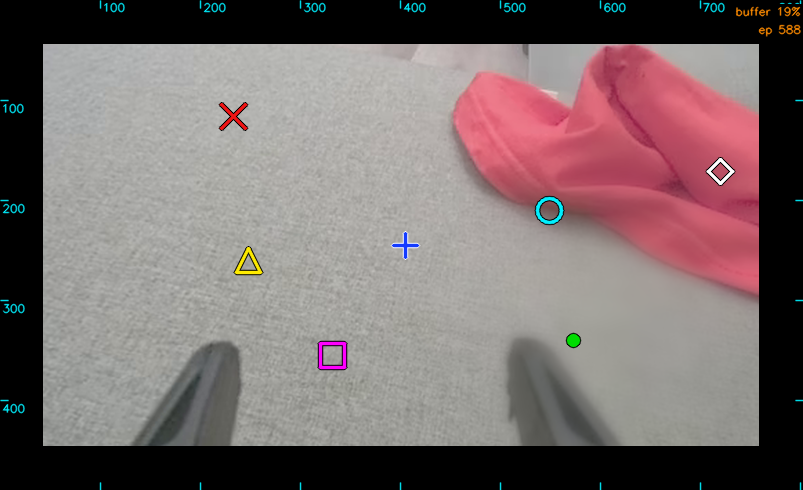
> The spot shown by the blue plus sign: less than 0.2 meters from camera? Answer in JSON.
{"value": false}
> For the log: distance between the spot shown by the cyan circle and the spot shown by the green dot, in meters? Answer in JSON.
{"value_m": 0.084}
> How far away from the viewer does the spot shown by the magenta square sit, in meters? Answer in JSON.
{"value_m": 0.218}
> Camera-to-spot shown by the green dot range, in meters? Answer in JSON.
{"value_m": 0.240}
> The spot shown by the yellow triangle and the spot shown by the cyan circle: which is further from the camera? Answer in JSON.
{"value": "spot shown by the cyan circle"}
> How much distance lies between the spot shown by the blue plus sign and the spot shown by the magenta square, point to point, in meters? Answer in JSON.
{"value_m": 0.068}
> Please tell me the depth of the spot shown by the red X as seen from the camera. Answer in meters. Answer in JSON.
{"value_m": 0.347}
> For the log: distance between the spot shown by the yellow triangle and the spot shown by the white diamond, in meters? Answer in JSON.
{"value_m": 0.209}
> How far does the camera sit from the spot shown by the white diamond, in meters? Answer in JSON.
{"value_m": 0.306}
